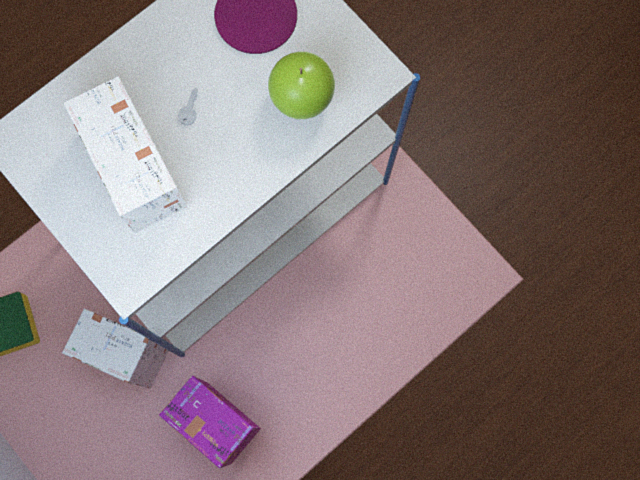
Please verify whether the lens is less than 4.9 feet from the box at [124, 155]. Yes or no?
yes

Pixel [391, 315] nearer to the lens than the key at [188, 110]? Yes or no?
no

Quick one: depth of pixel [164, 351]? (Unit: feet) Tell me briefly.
Around 4.0 feet.

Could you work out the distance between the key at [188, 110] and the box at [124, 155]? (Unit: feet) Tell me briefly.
~0.4 feet

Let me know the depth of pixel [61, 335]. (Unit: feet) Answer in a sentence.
Its depth is about 4.1 feet.

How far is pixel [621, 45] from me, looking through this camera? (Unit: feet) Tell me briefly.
7.4 feet, roughly.

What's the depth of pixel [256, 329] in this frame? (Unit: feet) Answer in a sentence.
It's roughly 4.1 feet from the lens.

